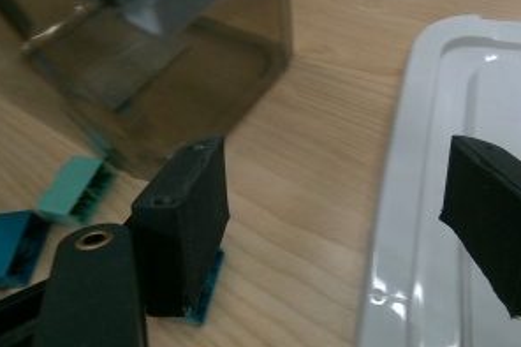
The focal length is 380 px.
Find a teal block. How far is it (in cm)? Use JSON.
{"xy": [71, 198], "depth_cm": 18.1}
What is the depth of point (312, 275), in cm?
16.1
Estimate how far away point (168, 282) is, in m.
0.070
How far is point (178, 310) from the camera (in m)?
0.072
